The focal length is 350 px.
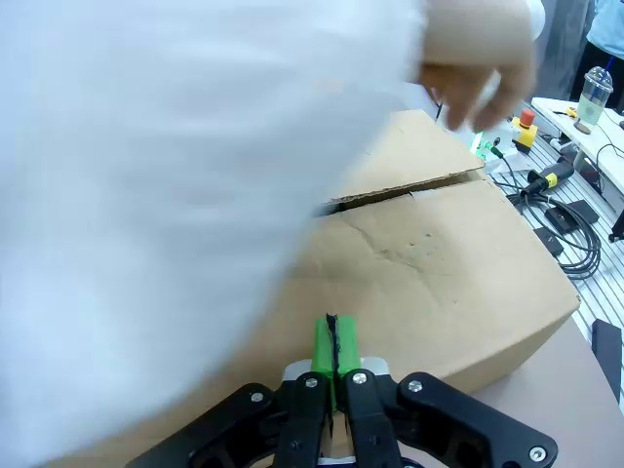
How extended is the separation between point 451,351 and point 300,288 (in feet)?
0.29

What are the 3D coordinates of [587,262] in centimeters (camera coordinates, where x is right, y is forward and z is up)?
(49.5, 49.2, -4.5)

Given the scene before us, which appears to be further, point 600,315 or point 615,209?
point 615,209

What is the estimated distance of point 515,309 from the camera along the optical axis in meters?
0.18

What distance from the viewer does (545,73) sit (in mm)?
2694

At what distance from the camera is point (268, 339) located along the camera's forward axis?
6.82 inches

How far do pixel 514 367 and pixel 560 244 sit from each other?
0.44 meters

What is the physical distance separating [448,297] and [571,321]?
209 mm

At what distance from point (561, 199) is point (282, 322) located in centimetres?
73.4

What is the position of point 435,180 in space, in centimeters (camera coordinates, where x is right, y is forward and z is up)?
(9.7, 26.0, 4.4)

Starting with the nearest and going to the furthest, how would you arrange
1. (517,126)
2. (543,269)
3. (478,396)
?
(543,269)
(478,396)
(517,126)

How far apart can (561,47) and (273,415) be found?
3.86 m

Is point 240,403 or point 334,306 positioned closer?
point 240,403

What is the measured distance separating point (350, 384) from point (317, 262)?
0.365 feet

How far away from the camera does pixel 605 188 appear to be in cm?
66.6

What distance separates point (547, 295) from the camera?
0.615 ft

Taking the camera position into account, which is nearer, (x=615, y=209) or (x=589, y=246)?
(x=589, y=246)

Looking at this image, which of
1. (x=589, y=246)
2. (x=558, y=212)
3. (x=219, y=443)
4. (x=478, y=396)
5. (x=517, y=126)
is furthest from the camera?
(x=517, y=126)

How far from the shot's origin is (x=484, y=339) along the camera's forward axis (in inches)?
6.71

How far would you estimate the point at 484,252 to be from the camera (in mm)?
214

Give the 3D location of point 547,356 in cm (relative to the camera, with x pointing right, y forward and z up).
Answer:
(21.5, 25.7, -10.8)

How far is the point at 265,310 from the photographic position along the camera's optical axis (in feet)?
0.60

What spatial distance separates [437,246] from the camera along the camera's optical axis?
220 mm
